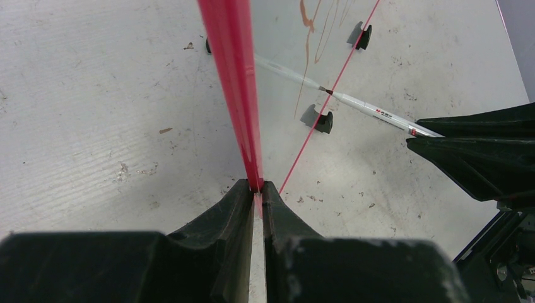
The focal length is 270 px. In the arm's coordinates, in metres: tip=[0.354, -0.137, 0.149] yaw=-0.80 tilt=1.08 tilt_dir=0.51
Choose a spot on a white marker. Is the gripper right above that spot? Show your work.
White marker: at (370, 110)
Spot straight below the gripper: (202, 188)
Error right in the image ~ 0.124 m
Error up in the image ~ 0.069 m
Image right, in the arm's axes = (cos(yaw), sin(yaw)) = (cos(-0.80), sin(-0.80)) = (0.697, -0.717)
Image up, in the arm's axes = (-sin(yaw), cos(yaw)) = (0.717, 0.697)
Move = error right * image right + error up * image up = 0.124 * (0.697, -0.717) + 0.069 * (0.717, 0.697) = (0.136, -0.041) m
Target = tip + move = (0.354, -0.137) + (0.136, -0.041) = (0.490, -0.178) m
Distance to move = sqrt(0.136**2 + (-0.041)**2) = 0.142 m
Lined up (within 0.02 m)? 0.142 >= 0.02, so no
